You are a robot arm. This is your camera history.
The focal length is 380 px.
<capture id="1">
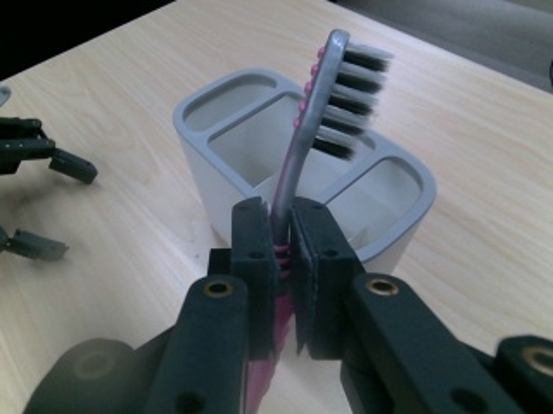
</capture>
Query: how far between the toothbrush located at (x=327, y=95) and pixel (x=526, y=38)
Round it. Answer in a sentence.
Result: A string stretched from the toothbrush located at (x=327, y=95) to pixel (x=526, y=38) would measure 1.71 metres.
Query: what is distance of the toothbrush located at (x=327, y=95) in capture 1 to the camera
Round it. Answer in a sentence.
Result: The distance from the camera to the toothbrush located at (x=327, y=95) in capture 1 is 0.10 metres.
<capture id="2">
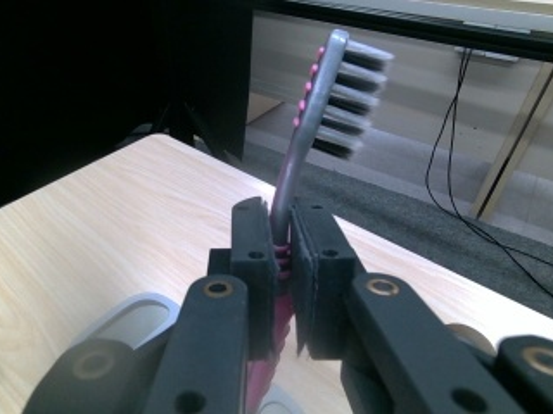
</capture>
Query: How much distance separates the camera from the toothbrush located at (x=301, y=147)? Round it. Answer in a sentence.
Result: The camera sees the toothbrush located at (x=301, y=147) at a depth of 0.10 metres.
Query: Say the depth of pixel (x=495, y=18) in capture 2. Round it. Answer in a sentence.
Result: Pixel (x=495, y=18) in capture 2 has a depth from the camera of 0.95 metres.
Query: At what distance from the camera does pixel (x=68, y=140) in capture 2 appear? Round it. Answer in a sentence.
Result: The range from the camera to pixel (x=68, y=140) in capture 2 is 1.11 metres.
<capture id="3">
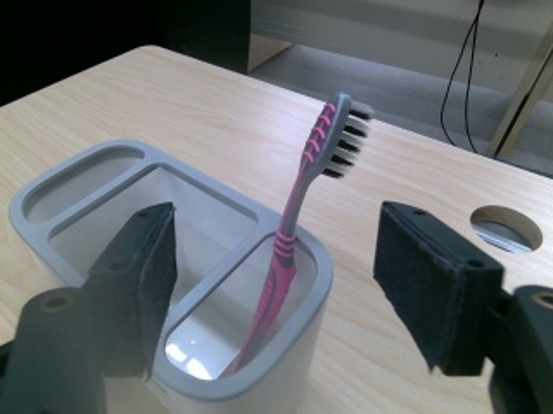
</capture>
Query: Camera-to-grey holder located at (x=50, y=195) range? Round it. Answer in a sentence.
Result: From the viewpoint of this photo, the grey holder located at (x=50, y=195) is 0.19 metres away.
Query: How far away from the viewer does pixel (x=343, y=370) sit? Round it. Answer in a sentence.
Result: The estimated depth of pixel (x=343, y=370) from the camera is 0.23 metres.
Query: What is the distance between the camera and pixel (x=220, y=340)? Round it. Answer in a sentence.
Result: From where the picture was taken, pixel (x=220, y=340) is about 0.24 metres away.
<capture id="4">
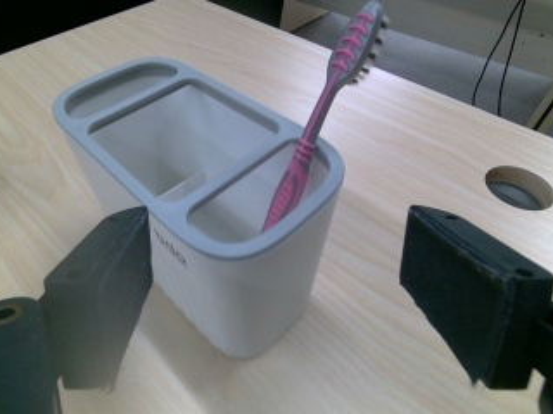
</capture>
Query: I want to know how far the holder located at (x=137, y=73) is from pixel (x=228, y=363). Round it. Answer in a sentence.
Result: Between the holder located at (x=137, y=73) and pixel (x=228, y=363), the distance is 0.18 metres.
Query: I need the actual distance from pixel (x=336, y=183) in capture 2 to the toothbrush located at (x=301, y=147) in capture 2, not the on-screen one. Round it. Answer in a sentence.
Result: A straight line from pixel (x=336, y=183) in capture 2 to the toothbrush located at (x=301, y=147) in capture 2 would be 1.69 metres long.
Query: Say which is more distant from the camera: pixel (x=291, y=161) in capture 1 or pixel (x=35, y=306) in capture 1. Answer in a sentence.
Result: When pixel (x=291, y=161) in capture 1 and pixel (x=35, y=306) in capture 1 are compared by camera distance, the farther is pixel (x=35, y=306) in capture 1.
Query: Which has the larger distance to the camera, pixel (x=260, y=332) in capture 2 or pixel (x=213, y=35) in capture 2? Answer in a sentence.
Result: Of pixel (x=260, y=332) in capture 2 and pixel (x=213, y=35) in capture 2, the one sitting further away is pixel (x=213, y=35) in capture 2.
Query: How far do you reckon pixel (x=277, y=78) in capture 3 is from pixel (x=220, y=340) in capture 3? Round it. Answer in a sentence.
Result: The vector from pixel (x=277, y=78) in capture 3 to pixel (x=220, y=340) in capture 3 has a length of 1.85 metres.
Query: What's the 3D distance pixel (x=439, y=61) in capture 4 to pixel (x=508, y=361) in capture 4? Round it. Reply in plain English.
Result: Straight-line distance, pixel (x=439, y=61) in capture 4 to pixel (x=508, y=361) in capture 4: 1.80 metres.
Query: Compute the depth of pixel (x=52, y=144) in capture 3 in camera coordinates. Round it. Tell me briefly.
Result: The depth of pixel (x=52, y=144) in capture 3 is 0.40 metres.
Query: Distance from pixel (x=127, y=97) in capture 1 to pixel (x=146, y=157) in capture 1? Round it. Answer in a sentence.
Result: Measured in 3D, the distance from pixel (x=146, y=157) in capture 1 to pixel (x=127, y=97) in capture 1 is 0.11 metres.
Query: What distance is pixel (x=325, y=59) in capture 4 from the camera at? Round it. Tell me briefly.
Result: The depth of pixel (x=325, y=59) in capture 4 is 0.45 metres.
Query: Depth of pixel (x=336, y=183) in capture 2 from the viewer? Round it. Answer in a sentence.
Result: The camera is separated from pixel (x=336, y=183) in capture 2 by 1.77 metres.
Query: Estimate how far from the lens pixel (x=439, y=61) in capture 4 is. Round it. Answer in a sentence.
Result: Pixel (x=439, y=61) in capture 4 has a depth from the camera of 1.63 metres.
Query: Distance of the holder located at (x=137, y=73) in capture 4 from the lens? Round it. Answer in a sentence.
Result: As far as I can tell, the holder located at (x=137, y=73) in capture 4 is 0.22 metres from the camera.
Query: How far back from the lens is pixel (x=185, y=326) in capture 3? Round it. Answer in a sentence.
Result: Looking through the camera, pixel (x=185, y=326) in capture 3 is about 0.25 metres away.
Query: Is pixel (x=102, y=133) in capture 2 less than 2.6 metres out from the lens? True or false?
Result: true
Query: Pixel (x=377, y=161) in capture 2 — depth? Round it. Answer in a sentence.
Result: The z-distance from the camera to pixel (x=377, y=161) in capture 2 is 1.77 metres.
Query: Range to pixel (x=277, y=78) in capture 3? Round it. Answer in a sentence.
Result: Along the camera's viewing axis, pixel (x=277, y=78) in capture 3 is 1.93 metres out.
